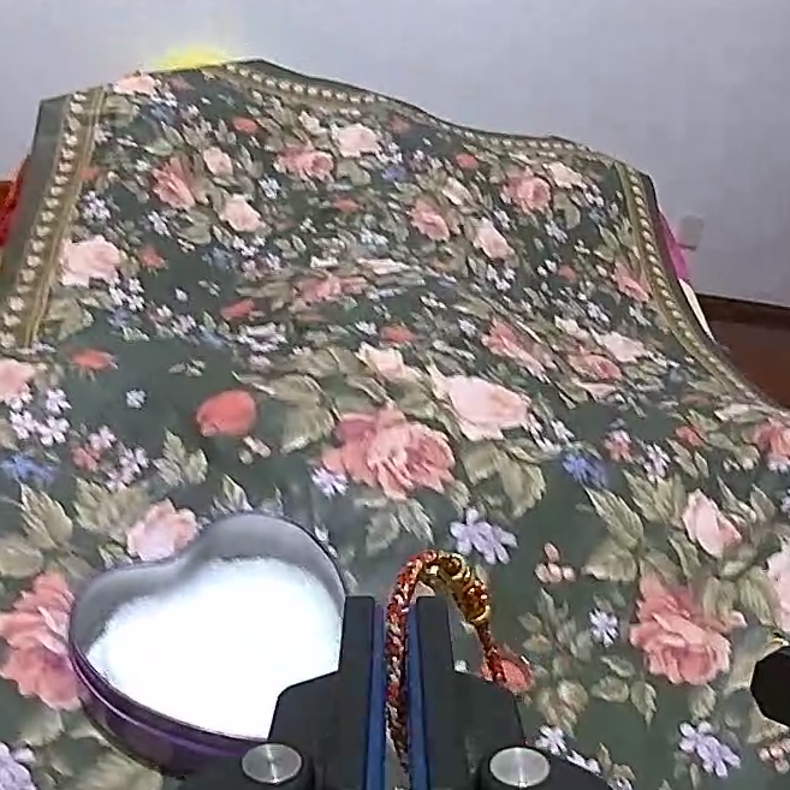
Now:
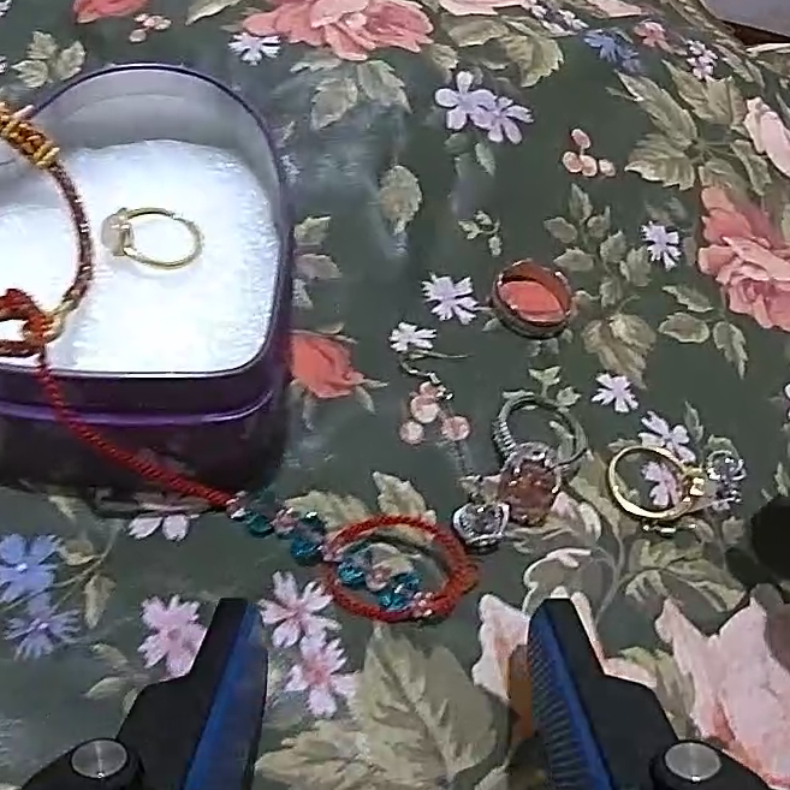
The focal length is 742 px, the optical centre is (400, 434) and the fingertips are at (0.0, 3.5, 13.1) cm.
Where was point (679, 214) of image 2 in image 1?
[619, 602]
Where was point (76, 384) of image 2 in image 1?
[221, 738]
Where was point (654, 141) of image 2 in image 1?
[607, 545]
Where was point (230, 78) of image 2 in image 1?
[312, 509]
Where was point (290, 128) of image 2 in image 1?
[352, 551]
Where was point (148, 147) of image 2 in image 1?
[259, 562]
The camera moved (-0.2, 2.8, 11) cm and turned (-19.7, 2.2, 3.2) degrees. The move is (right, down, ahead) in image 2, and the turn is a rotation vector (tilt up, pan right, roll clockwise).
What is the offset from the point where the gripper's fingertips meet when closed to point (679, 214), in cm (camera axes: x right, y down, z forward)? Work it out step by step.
In image 1: (619, 602)
Lens distortion: too large to triangulate
Depth by eye ≈ 21.6 cm
Right of the camera ≈ 8.9 cm
Down from the camera ≈ -7.0 cm
From the fingertips = (right, down, depth) - fingertips = (8.9, -7.0, 21.6) - (0.0, 3.5, 13.1) = (8.9, -10.5, 8.5) cm
If I closed now, would that point be between the fingertips? no
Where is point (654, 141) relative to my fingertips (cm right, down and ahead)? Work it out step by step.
In image 1: (607, 545)
Lens distortion: too large to triangulate
Depth by eye ≈ 22.1 cm
Right of the camera ≈ 8.4 cm
Down from the camera ≈ -9.7 cm
From the fingertips = (right, down, depth) - fingertips = (8.4, -9.7, 22.1) - (0.0, 3.5, 13.1) = (8.4, -13.2, 9.0) cm
If I closed now, would that point be between the fingertips? no
